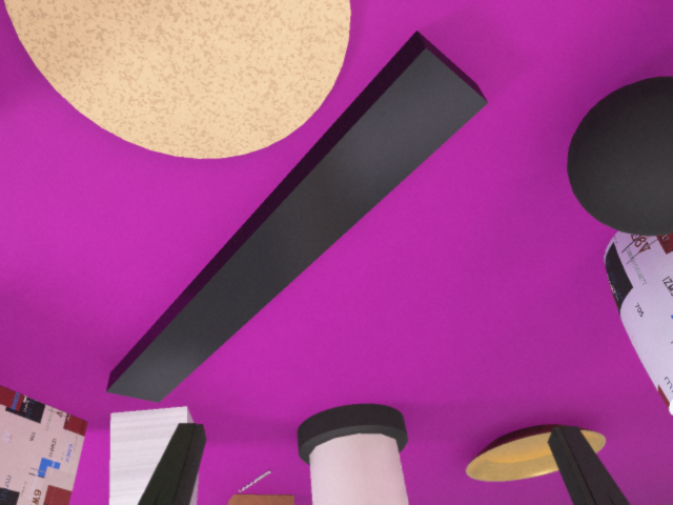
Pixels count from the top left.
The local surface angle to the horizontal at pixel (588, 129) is 75°.
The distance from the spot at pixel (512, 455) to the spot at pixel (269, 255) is 40.8 cm.
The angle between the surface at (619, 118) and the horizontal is 90°.
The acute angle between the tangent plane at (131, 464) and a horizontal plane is 60°.
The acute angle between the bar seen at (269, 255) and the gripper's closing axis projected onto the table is 51°.
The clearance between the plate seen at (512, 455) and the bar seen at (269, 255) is 29.4 cm.
